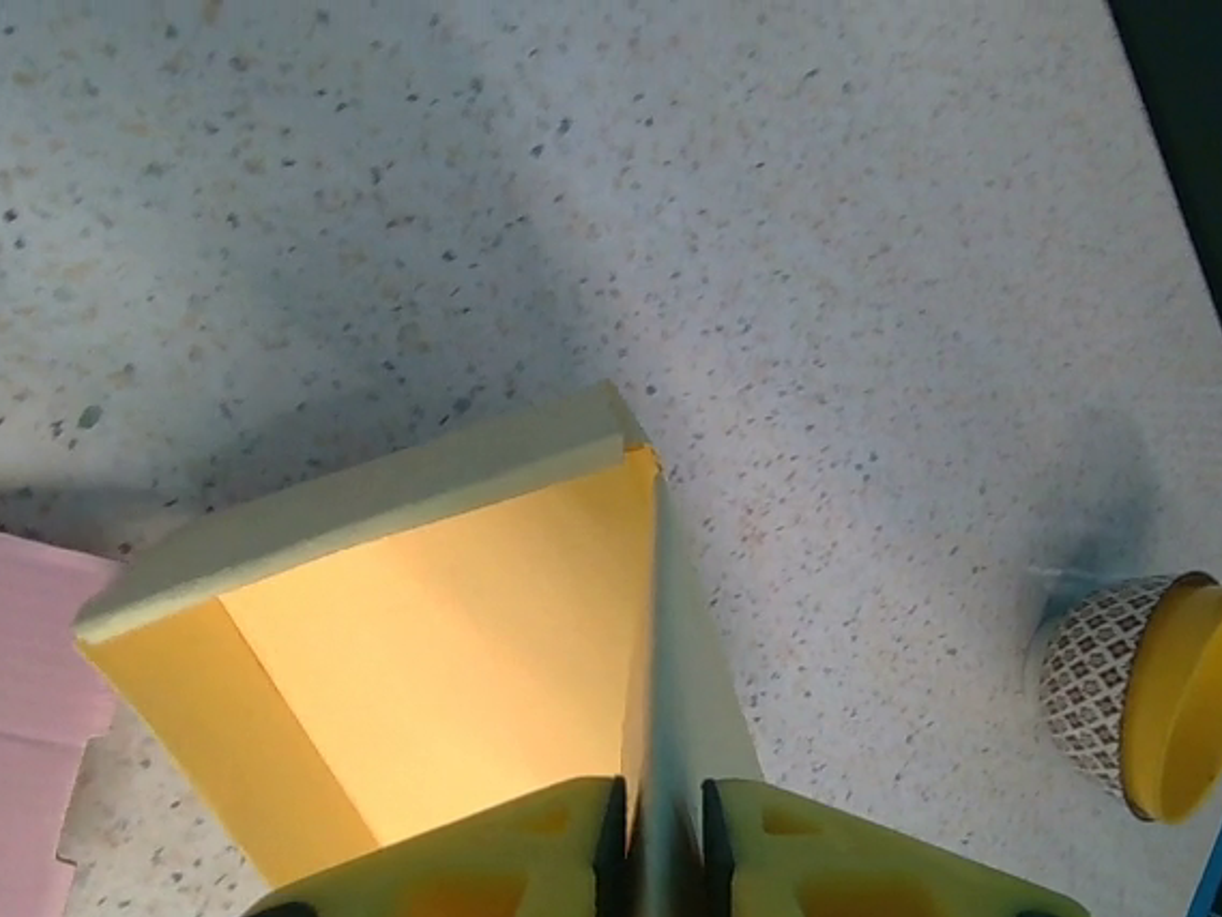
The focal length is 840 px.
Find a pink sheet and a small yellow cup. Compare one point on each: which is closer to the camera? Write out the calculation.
Pink sheet: pixel (39, 703), depth ≈ 17.2 cm
Small yellow cup: pixel (1203, 653), depth ≈ 33.8 cm
Depths: 17.2 < 33.8
Answer: pink sheet
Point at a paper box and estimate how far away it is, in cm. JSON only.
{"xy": [374, 653], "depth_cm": 18.8}
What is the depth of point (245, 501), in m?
0.198
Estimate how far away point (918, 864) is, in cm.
6.9
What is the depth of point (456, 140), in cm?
21.7
